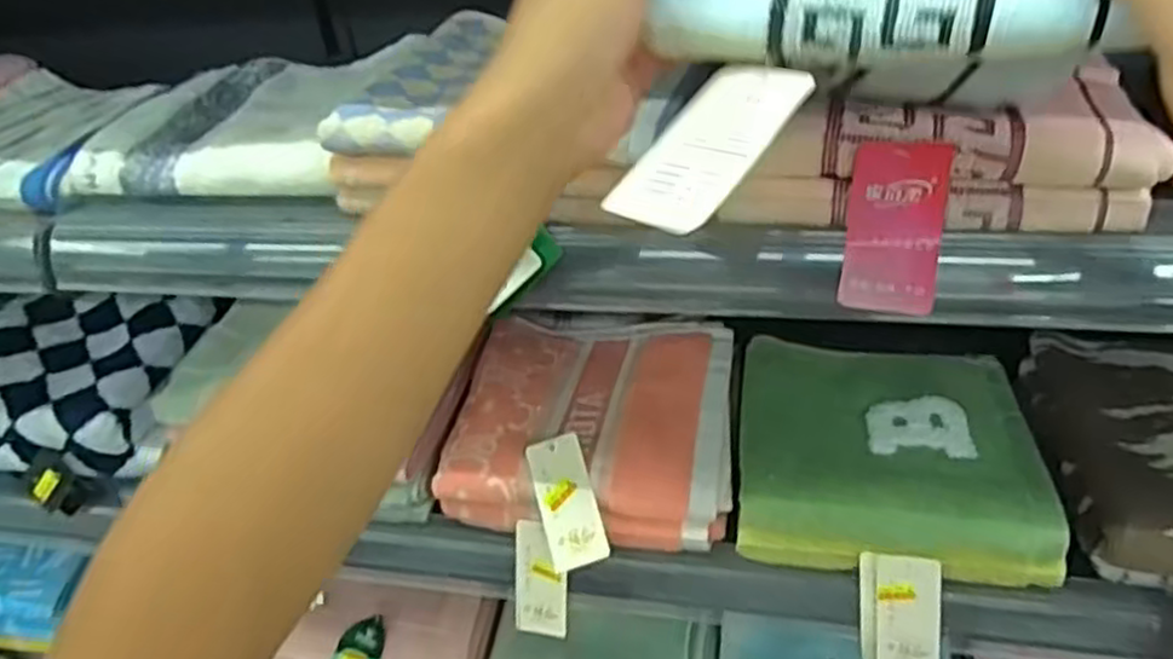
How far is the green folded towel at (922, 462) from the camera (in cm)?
54.8
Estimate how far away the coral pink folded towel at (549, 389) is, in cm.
58.9
